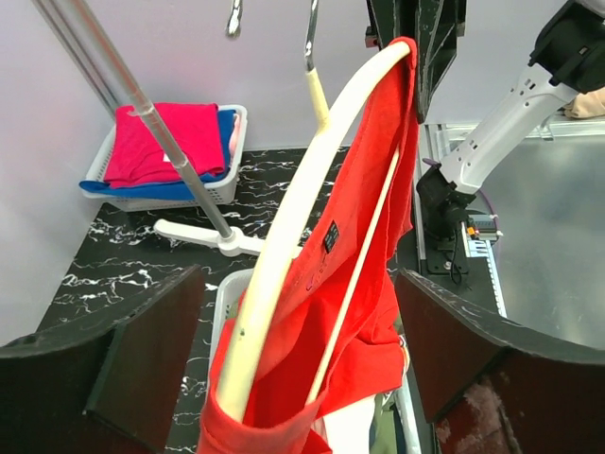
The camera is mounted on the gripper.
**What side-to-side motion aligns the claw with the red cloth seen at (366, 364)?**
69 mm right

**Quick sanity check: is the black label seen at (331, 236) closer than 30 mm to the end effector tips? (Y/N)**
N

